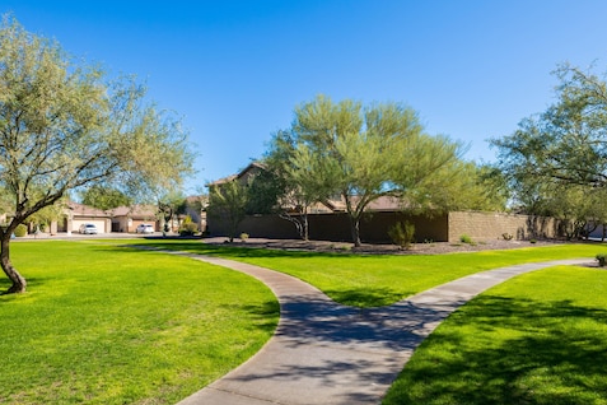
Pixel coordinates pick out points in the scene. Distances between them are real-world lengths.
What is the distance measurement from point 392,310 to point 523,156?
4.81 metres

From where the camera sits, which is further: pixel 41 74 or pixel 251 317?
pixel 41 74

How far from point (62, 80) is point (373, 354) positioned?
31.9 ft

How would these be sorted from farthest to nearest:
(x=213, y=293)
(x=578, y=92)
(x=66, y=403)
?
(x=213, y=293) > (x=578, y=92) > (x=66, y=403)

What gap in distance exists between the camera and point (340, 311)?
883cm

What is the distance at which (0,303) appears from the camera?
9646 mm

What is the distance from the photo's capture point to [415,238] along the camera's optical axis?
105 feet

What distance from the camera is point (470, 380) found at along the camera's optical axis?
5.00 m

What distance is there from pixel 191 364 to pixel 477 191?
85.6ft

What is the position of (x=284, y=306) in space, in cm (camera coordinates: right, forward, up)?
(-45, 932, -243)

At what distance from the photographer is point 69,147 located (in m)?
10.3

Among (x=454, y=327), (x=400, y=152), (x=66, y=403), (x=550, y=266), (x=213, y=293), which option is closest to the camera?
(x=66, y=403)

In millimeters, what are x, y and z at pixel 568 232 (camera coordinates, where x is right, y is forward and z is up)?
(31403, 48048, -3620)

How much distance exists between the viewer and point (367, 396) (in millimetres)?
4551

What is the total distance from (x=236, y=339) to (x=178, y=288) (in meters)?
5.44

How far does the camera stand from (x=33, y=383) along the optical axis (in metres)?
4.97

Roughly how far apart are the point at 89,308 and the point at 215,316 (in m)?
3.12

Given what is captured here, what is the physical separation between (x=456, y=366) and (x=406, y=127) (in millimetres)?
24294

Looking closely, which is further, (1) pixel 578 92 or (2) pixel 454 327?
(1) pixel 578 92

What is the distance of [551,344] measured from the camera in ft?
21.3

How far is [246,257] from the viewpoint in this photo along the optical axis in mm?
21435

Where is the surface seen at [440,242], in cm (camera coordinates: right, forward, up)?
(1028, 3019, -304)
